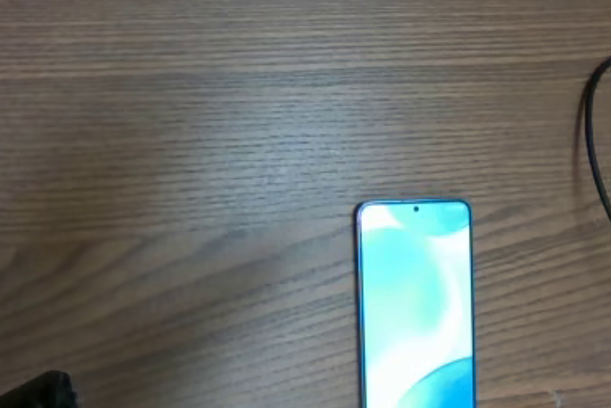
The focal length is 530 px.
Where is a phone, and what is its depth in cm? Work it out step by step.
Pixel: (414, 230)
Opposite edges: (360, 329), (473, 326)
Size in pixels = sqrt((473 - 360)**2 + (329 - 326)**2) = 113 px
Real size ~ 7.4 cm
Depth = focal length * real size / size in pixels = 530 * 7.4 / 113 = 34.7 cm
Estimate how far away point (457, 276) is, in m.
0.336
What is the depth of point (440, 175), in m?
0.342
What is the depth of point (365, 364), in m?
0.324
